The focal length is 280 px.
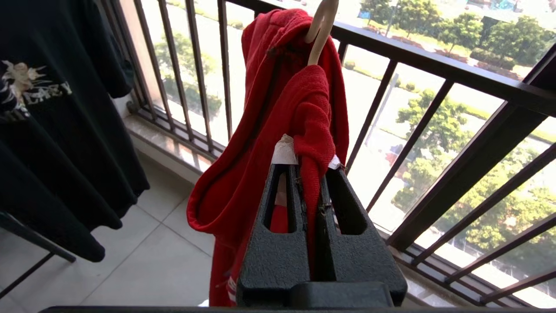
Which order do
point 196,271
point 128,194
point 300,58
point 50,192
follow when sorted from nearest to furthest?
point 300,58 < point 50,192 < point 128,194 < point 196,271

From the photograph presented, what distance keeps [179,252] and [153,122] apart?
2.328 ft

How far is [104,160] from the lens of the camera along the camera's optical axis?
0.891 meters

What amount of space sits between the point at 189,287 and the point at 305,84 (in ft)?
4.711

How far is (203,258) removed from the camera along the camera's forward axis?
56.16 inches

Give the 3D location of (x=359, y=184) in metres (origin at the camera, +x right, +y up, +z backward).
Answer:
(0.294, -0.097, -1.026)

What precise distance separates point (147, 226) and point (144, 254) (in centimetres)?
15.1

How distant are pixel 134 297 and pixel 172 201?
51.6 centimetres

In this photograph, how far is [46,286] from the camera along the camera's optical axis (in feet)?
4.314

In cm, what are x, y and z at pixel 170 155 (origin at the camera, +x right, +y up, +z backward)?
(-57.6, 0.9, -150.8)

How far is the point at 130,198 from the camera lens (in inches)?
39.73

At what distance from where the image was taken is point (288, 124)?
0.135m

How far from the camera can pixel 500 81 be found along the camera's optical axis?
0.481 metres

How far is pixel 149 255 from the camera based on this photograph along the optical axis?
4.671ft

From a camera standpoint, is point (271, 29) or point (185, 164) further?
point (185, 164)

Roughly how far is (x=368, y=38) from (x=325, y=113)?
1.660ft

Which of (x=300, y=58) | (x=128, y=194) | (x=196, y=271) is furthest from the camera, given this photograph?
(x=196, y=271)

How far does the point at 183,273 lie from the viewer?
137.4cm

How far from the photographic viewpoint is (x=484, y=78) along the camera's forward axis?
48.9cm

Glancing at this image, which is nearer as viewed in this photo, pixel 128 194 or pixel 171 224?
pixel 128 194

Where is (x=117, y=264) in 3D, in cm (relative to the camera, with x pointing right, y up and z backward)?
(-79.4, -53.0, -139.0)

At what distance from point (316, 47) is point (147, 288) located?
150.7 centimetres
